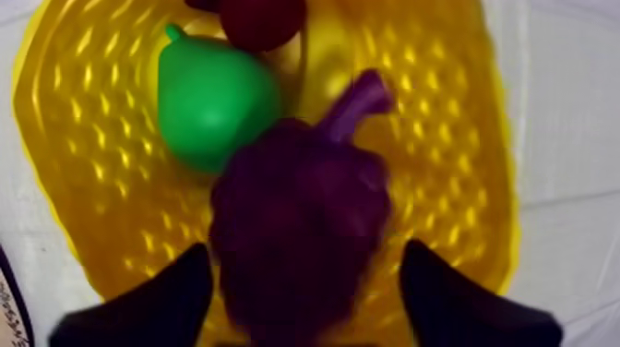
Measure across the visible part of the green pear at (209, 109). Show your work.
Physical span ~ 6.0 cm
Edges: (190, 166), (232, 47)
Apparent span = sqrt((232 - 190)**2 + (166 - 47)**2) = 126 px
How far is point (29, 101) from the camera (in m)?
0.10
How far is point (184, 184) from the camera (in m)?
0.18
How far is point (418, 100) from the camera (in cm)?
17.7
